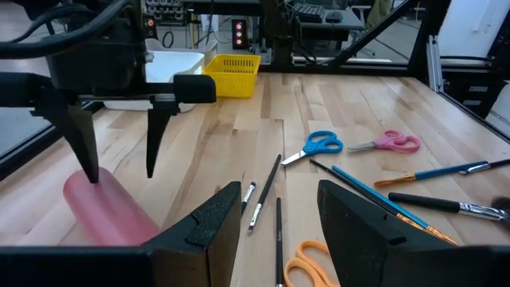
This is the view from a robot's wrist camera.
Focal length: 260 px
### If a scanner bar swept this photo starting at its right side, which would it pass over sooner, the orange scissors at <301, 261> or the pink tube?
the orange scissors

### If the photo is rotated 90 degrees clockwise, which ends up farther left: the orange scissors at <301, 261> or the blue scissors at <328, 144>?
the orange scissors

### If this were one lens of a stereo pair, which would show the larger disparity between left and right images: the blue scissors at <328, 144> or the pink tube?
the pink tube

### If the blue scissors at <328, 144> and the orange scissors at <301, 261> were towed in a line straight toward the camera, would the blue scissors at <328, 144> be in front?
no

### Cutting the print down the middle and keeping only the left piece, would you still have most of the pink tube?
yes

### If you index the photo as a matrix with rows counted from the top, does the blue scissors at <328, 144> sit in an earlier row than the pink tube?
yes

